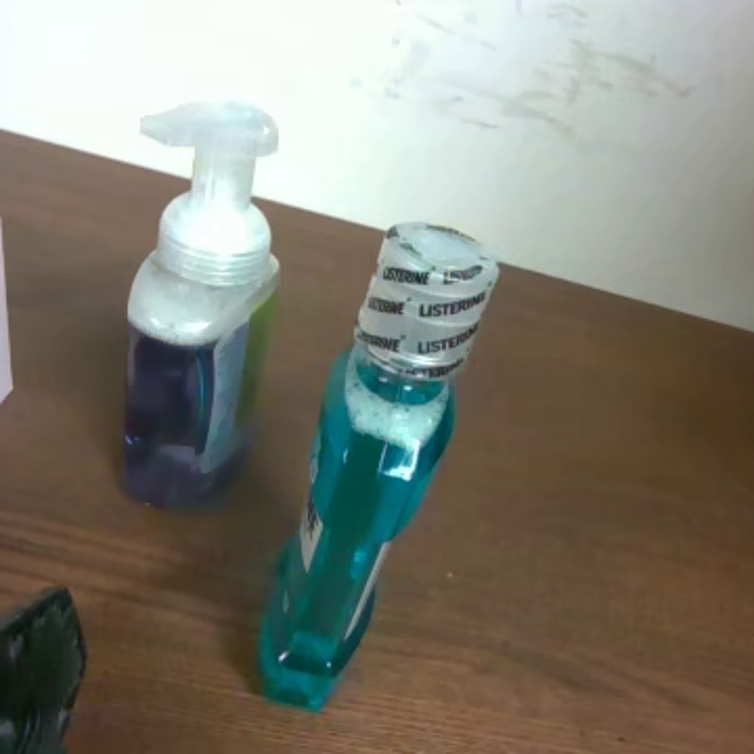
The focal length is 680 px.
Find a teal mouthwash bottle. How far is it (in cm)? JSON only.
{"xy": [369, 503], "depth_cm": 19.0}
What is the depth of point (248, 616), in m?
0.274
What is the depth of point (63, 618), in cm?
9.1
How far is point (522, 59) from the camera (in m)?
0.536
